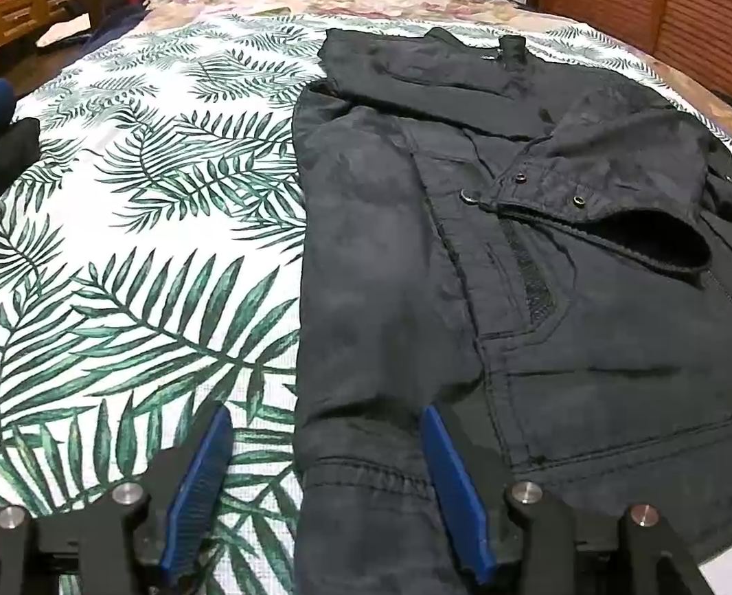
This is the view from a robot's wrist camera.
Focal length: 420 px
The dark grey jacket located at column 573, row 271 is how far from the camera? 0.171 m.
The palm-leaf bedspread located at column 126, row 257 is how far from the camera? 0.181 m.
The spot at pixel column 628, row 436 is how far from the camera? 0.111 m.
The spot at pixel column 496, row 77 is how far from the camera? 0.389 m.
